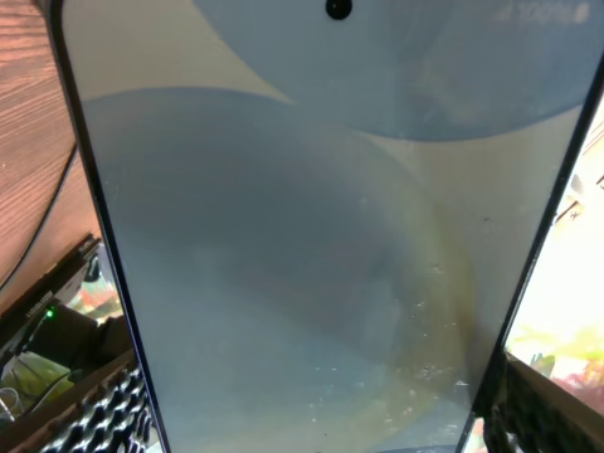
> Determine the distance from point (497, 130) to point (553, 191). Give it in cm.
1.6 cm
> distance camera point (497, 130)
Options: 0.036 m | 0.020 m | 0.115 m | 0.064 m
0.064 m
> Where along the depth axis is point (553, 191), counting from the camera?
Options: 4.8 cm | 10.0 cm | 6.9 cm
6.9 cm
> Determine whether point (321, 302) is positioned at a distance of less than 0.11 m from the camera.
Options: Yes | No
Yes
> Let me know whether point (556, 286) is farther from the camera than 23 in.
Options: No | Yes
Yes
